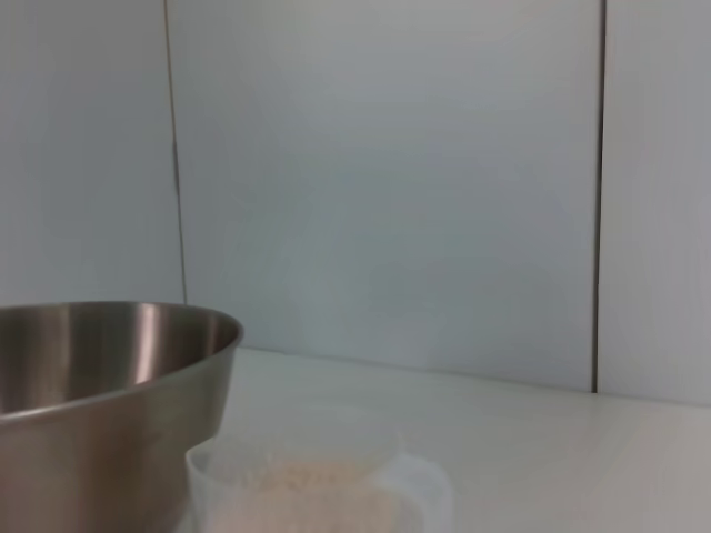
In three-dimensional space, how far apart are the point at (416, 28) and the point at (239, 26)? The actual distance between the point at (416, 28) and the point at (239, 26) is close to 17.6 cm.
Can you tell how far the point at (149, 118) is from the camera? The point at (149, 118) sits 68.0 cm from the camera.
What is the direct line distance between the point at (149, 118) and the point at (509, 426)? The direct distance between the point at (149, 118) and the point at (509, 426) works out to 46.1 cm.
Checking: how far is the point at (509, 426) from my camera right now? The estimated depth of the point at (509, 426) from the camera is 46.6 cm.
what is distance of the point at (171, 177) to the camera The camera is separated from the point at (171, 177) by 67.8 cm.
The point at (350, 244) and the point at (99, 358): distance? The distance from the point at (350, 244) to the point at (99, 358) is 24.6 cm.
